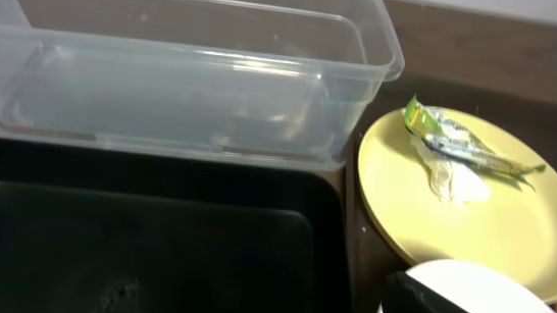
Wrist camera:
Is the plate @ (515,233) less than 5 in from where the fingers end?
Answer:
nope
Is the black tray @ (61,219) less than 3.9 in from where the fingers end?
Answer:
nope
